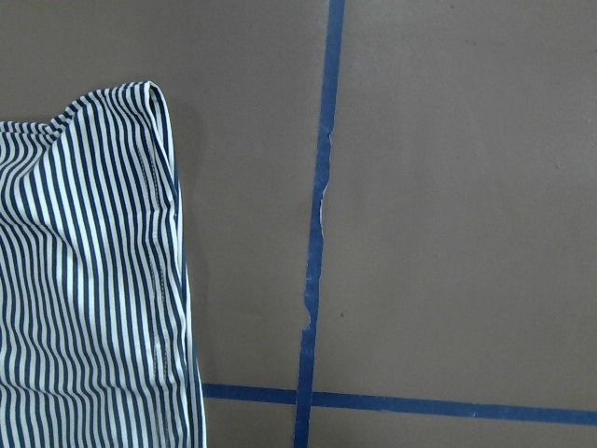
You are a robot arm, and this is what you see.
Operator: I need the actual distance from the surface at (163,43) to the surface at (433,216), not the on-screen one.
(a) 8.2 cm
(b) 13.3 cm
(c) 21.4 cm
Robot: (c) 21.4 cm
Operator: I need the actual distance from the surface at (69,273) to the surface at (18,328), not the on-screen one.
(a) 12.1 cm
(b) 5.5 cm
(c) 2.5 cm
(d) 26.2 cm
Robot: (b) 5.5 cm
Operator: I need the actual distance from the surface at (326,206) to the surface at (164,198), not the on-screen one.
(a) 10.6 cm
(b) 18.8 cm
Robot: (a) 10.6 cm
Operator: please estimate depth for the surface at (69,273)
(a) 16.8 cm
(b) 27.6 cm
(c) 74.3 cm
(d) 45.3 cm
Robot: (b) 27.6 cm
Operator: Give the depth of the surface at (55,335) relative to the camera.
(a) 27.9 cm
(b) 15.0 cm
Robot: (a) 27.9 cm
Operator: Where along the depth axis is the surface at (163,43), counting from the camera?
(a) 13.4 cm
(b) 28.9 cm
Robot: (b) 28.9 cm
